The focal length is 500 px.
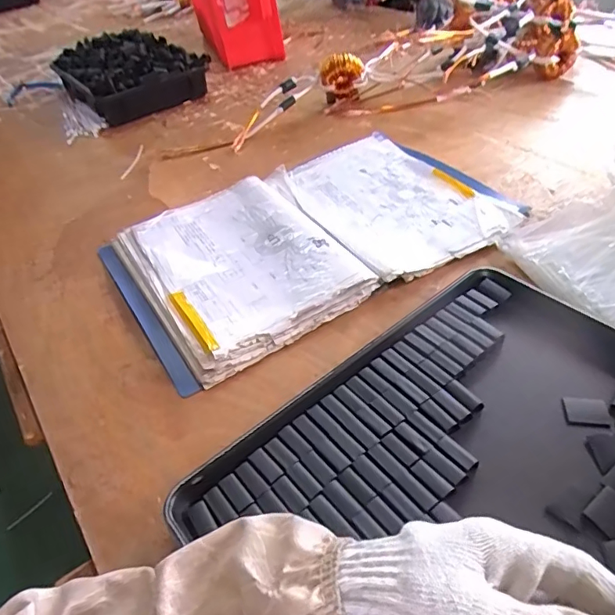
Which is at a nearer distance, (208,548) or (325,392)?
(208,548)

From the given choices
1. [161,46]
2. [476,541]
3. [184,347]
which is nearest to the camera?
[476,541]

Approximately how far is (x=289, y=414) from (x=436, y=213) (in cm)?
35.4

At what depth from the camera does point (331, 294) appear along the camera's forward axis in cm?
53.2

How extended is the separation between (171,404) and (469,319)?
0.300 metres

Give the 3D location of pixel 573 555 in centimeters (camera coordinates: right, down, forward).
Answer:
(12.5, 11.7, 23.7)

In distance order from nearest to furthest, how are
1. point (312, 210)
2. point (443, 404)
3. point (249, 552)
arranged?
point (249, 552), point (443, 404), point (312, 210)

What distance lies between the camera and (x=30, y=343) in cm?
56.4

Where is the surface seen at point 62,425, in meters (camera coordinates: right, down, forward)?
(-0.231, 0.111, 0.476)

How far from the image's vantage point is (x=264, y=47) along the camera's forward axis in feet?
3.900

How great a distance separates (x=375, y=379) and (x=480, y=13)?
901 millimetres

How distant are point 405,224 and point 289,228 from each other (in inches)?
5.84

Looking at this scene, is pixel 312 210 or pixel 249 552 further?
pixel 312 210

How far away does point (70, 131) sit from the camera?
1030 mm

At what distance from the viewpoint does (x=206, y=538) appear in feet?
0.950

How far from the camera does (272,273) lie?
578 mm

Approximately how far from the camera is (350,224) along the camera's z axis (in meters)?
0.656

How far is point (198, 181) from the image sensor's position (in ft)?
2.700

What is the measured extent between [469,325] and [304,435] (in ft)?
0.644

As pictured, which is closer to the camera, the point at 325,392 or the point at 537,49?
the point at 325,392

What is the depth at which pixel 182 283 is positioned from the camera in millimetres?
583

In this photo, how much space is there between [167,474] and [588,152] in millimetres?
722

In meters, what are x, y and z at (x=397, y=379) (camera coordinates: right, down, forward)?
(0.081, 0.065, 0.450)
